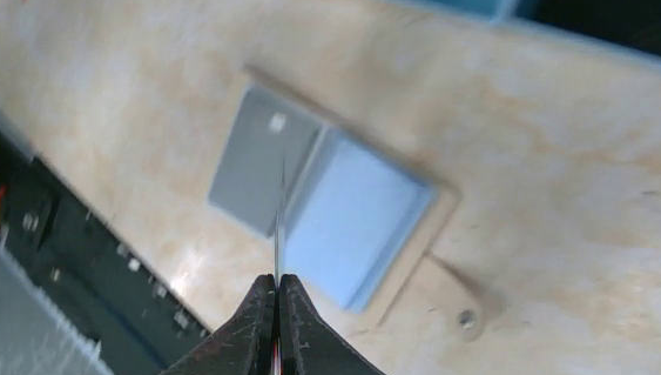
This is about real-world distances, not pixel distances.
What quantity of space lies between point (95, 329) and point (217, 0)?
30.8 cm

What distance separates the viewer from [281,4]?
316 mm

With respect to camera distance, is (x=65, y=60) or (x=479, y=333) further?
(x=65, y=60)

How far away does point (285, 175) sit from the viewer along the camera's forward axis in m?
0.33

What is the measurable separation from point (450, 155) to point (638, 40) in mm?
99

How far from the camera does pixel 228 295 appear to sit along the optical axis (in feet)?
1.23

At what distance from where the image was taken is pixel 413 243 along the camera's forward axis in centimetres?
30.2

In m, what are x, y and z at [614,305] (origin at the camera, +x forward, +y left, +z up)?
(0.264, -0.144, -0.060)

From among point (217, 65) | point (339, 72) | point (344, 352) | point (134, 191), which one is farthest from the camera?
point (134, 191)

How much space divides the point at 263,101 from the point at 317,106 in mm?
36

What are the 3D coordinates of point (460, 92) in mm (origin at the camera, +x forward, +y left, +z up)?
(280, -69, 51)

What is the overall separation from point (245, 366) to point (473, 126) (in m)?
0.23

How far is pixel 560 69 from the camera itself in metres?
0.26

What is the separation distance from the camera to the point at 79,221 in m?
0.43

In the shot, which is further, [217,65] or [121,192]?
[121,192]

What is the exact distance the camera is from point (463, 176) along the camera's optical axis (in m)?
0.29

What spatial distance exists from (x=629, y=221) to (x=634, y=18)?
94 mm

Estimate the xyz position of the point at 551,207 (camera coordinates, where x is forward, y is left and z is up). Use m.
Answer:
(0.270, -0.113, -0.011)

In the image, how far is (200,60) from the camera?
0.35 metres

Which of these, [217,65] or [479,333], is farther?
[217,65]

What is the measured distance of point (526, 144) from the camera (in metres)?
0.27

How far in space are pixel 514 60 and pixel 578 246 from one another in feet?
0.33

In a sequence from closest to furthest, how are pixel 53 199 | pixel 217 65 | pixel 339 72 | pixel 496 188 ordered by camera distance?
pixel 496 188 < pixel 339 72 < pixel 217 65 < pixel 53 199
